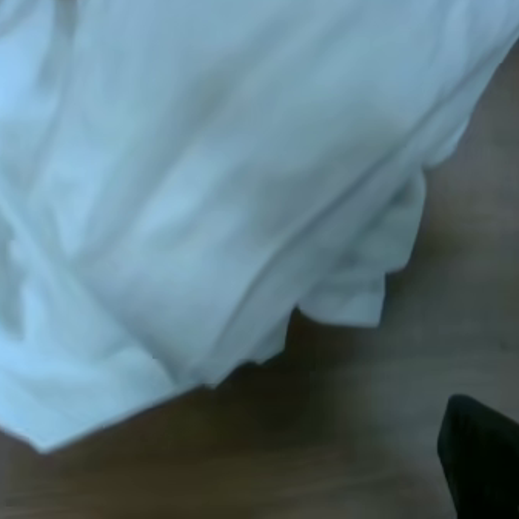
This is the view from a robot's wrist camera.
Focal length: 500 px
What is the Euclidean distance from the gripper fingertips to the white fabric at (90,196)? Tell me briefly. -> 15.0 cm away.
